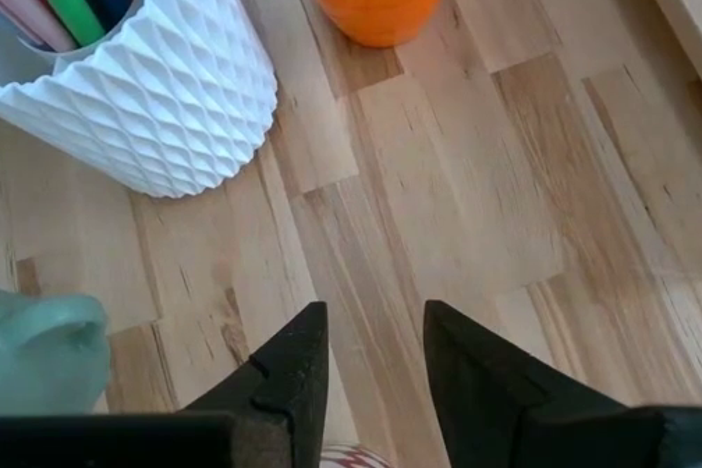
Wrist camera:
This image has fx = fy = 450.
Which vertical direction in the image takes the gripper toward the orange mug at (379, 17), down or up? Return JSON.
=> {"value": "up"}
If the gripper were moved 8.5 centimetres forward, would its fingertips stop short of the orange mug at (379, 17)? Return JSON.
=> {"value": true}
